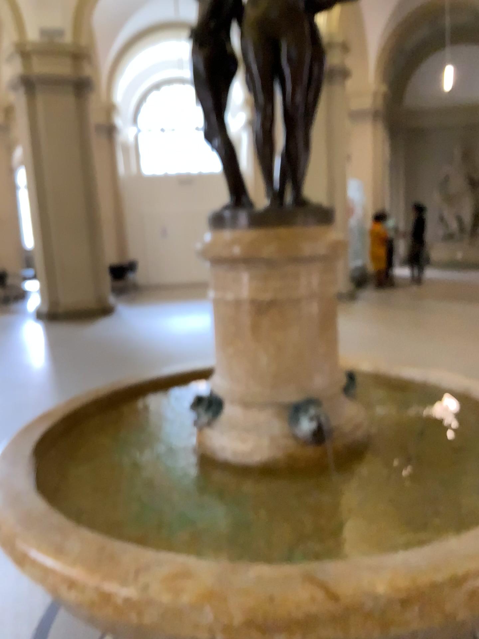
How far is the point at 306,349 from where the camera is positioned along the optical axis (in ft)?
5.82

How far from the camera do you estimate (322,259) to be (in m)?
1.74

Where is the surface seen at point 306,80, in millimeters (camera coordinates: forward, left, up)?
(1805, -220, 789)

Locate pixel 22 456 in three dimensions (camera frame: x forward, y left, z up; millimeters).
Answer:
(1768, 709, -452)

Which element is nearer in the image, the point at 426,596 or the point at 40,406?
the point at 426,596

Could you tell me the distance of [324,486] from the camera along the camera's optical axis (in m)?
1.73

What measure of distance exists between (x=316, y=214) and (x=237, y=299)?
38 centimetres

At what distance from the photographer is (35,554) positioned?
128 cm

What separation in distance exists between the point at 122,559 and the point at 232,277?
0.90 metres

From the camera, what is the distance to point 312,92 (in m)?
1.88

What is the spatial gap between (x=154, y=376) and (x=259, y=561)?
1.50 meters

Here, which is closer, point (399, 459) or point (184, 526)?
point (184, 526)

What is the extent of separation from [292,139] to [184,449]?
1.17 m

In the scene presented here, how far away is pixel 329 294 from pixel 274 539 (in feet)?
2.57

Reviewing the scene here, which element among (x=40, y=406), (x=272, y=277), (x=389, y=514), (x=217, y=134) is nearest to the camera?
(x=389, y=514)

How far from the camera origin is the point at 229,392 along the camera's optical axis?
1.84 meters

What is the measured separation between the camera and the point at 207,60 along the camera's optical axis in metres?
1.75

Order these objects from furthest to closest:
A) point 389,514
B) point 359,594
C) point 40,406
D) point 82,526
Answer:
point 40,406
point 389,514
point 82,526
point 359,594

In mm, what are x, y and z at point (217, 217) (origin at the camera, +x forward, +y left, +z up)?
(1810, 78, 334)

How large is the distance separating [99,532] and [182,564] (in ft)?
1.15

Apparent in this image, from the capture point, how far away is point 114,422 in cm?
233

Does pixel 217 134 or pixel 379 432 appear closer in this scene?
pixel 217 134

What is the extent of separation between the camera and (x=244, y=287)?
174 cm
